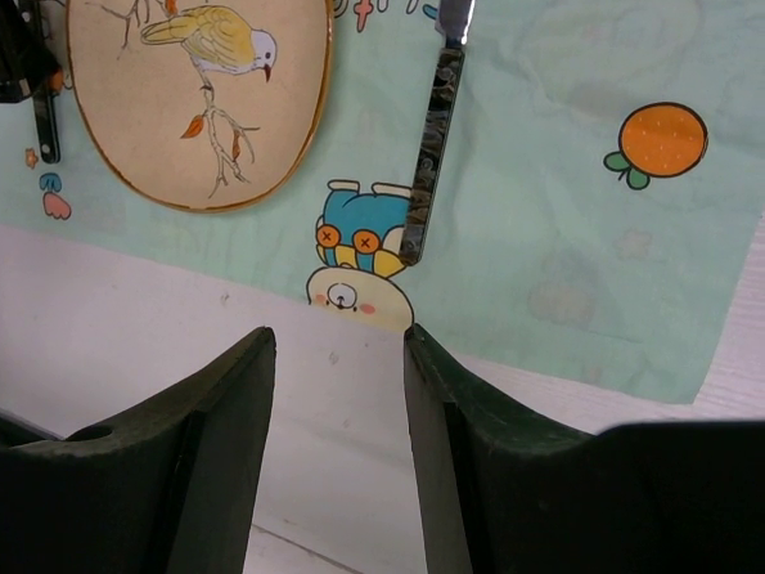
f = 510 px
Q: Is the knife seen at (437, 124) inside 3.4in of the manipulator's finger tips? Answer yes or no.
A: No.
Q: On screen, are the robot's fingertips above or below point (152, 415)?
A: Above.
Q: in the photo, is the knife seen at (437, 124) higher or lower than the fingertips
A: Higher.
